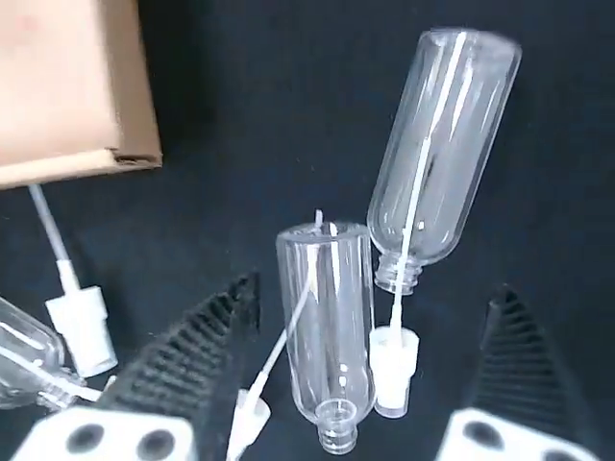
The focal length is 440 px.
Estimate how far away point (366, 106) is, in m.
0.21
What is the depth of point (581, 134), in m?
0.21
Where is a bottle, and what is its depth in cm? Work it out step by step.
Position in the image: (462, 74)
Edges: (388, 145), (480, 176)
Size in the image = √((480 − 388)² + (176 − 145)²) = 97 px
True size ≈ 4.2 cm
Depth = focal length × true size ÷ size in the image = 440 × 4.2 ÷ 97 = 19.1 cm
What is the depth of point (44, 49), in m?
0.21
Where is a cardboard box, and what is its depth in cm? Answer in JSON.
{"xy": [78, 117], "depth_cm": 21.6}
